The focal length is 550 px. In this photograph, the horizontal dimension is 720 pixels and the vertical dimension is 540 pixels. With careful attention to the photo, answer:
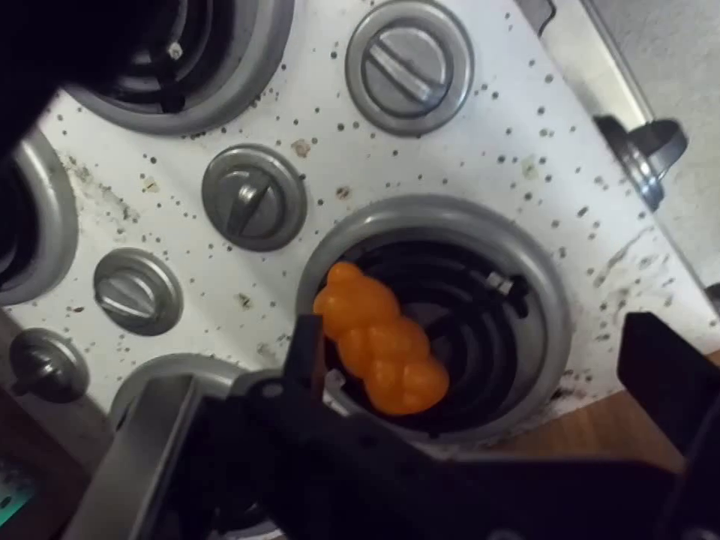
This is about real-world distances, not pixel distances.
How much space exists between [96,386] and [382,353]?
0.734 ft

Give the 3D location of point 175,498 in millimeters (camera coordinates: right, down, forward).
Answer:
(-27, 34, 83)

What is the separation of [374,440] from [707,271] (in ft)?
2.929

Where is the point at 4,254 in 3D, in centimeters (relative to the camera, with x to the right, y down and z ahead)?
(-20.3, -0.9, 32.4)

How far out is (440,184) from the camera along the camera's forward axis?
0.818 ft

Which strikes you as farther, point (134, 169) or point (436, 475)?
point (134, 169)

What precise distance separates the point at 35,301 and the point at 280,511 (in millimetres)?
302

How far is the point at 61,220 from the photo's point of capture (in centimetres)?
30.9

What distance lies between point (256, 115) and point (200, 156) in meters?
0.039

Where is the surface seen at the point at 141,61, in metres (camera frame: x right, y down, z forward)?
(-0.097, -0.093, 0.251)

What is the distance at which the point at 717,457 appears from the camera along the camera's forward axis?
0.279ft

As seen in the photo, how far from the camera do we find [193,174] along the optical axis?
282 millimetres

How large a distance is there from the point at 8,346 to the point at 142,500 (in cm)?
35.4

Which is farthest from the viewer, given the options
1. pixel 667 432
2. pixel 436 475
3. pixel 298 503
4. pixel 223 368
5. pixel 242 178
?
pixel 223 368

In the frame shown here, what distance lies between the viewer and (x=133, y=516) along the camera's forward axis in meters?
0.079

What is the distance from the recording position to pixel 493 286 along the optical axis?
24.7cm

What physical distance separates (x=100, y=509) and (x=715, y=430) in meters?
0.099

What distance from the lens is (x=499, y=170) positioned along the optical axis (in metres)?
0.239

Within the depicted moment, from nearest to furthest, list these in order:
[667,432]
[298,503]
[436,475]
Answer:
[436,475]
[298,503]
[667,432]

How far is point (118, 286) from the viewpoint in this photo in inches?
12.50

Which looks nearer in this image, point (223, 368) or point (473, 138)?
point (473, 138)

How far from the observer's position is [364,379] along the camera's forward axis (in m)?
0.259

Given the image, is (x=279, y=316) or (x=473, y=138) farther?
(x=279, y=316)
